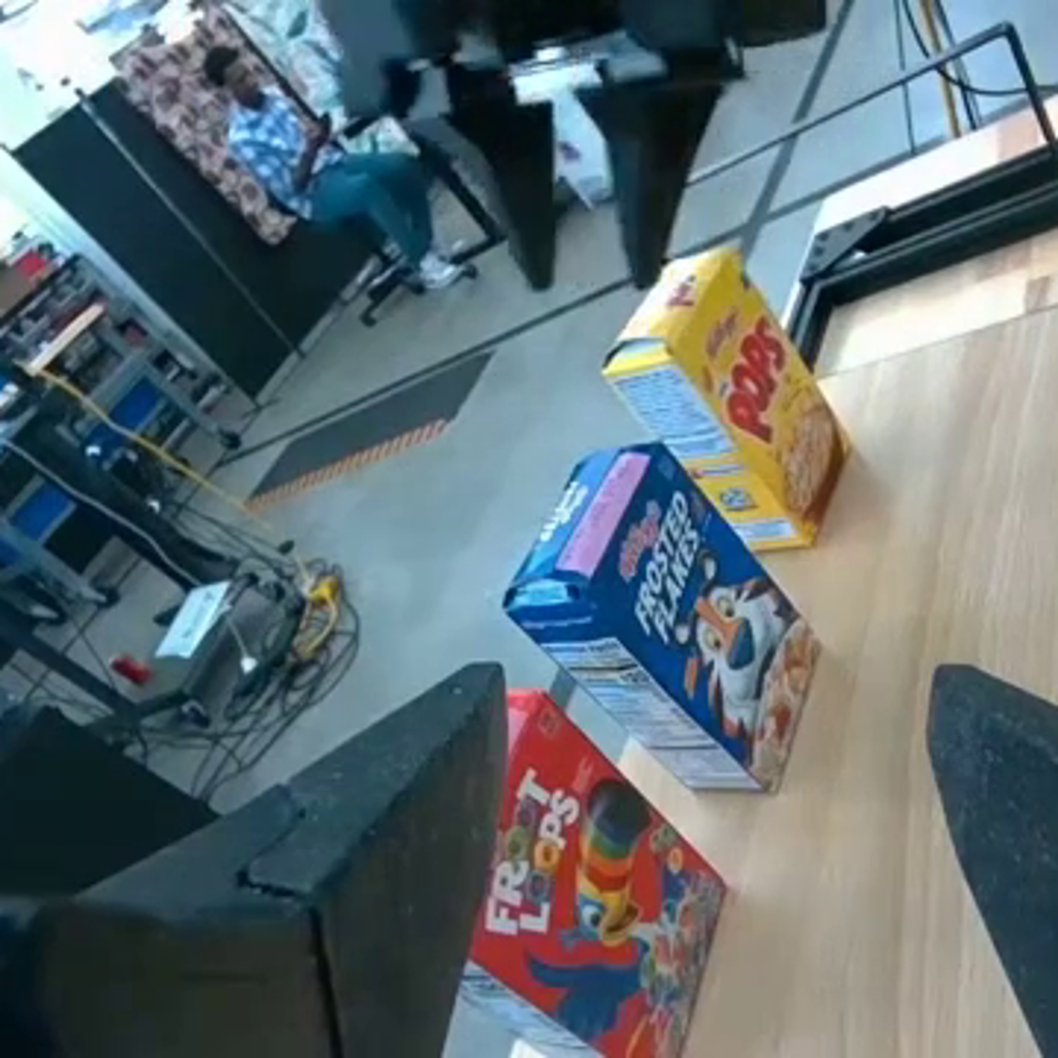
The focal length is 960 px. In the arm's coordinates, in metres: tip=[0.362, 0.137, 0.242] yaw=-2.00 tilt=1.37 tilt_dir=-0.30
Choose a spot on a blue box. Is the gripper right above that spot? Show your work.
Blue box: pixel (648, 603)
Where the gripper would land: below the image
Gap right in the image ≈ -0.071 m
Gap up in the image ≈ 0.173 m
Image right, in the arm's axes = (cos(yaw), sin(yaw)) = (cos(-2.00), sin(-2.00)) = (-0.416, -0.909)
Image up, in the arm's axes = (-sin(yaw), cos(yaw)) = (0.909, -0.416)
Move = gap right · image right + gap up · image up = -0.071 · (-0.416, -0.909) + 0.173 · (0.909, -0.416) = (0.187, -0.007) m
Goal = tip + move = (0.362, 0.137) + (0.187, -0.007) = (0.549, 0.130) m
Length of the move = √(0.187² + (-0.007)²) = 0.187 m
Lined up (within 0.02 m)? 0.187 ≥ 0.02, so no
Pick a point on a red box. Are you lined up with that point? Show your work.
Red box: pixel (603, 900)
Where the gripper would land: below the image
Gap right in the image ≈ -0.113 m
Gap up in the image ≈ 0.099 m
Image right, in the arm's axes = (cos(yaw), sin(yaw)) = (cos(-2.00), sin(-2.00)) = (-0.416, -0.909)
Image up, in the arm's axes = (-sin(yaw), cos(yaw)) = (0.909, -0.416)
Move = gap right · image right + gap up · image up = -0.113 · (-0.416, -0.909) + 0.099 · (0.909, -0.416) = (0.137, 0.062) m
Goal = tip + move = (0.362, 0.137) + (0.137, 0.062) = (0.499, 0.199) m
Length of the move = √(0.137² + 0.062²) = 0.150 m
Lined up (within 0.02 m)? 0.150 ≥ 0.02, so no
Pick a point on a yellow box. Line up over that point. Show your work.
Yellow box: pixel (706, 371)
Where the gripper would land: below the image
Gap right in the image ≈ -0.030 m
Gap up in the image ≈ 0.287 m
Image right, in the arm's axes = (cos(yaw), sin(yaw)) = (cos(-2.00), sin(-2.00)) = (-0.416, -0.909)
Image up, in the arm's axes = (-sin(yaw), cos(yaw)) = (0.909, -0.416)
Move = gap right · image right + gap up · image up = -0.030 · (-0.416, -0.909) + 0.287 · (0.909, -0.416) = (0.273, -0.092) m
Goal = tip + move = (0.362, 0.137) + (0.273, -0.092) = (0.635, 0.045) m
Length of the move = √(0.273² + (-0.092)²) = 0.288 m
Already lined up (within 0.02 m)? 0.288 ≥ 0.02, so no
